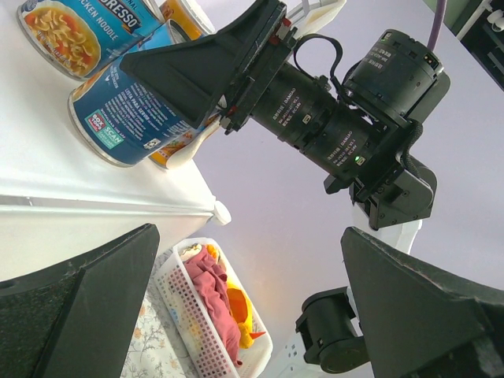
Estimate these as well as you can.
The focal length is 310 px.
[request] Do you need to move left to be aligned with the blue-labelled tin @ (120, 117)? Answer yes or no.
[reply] Yes.
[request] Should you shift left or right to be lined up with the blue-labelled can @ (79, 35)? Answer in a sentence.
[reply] The side of the gripper that the blue-labelled can @ (79, 35) is on is the left.
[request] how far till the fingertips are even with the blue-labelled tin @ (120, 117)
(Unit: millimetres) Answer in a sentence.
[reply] The forward offset of the blue-labelled tin @ (120, 117) from the gripper's fingertips along the approach axis is 132 mm.
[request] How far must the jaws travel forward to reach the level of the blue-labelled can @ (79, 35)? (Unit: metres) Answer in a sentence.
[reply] The along-axis distance from the fingertips to the blue-labelled can @ (79, 35) works out to 0.221 m.
